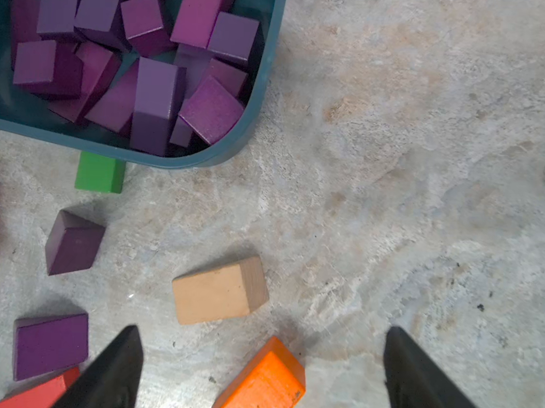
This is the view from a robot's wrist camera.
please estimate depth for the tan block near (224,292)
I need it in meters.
0.211 m
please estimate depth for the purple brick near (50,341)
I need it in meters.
0.224 m
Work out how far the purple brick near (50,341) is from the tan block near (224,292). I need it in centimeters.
12.7 cm
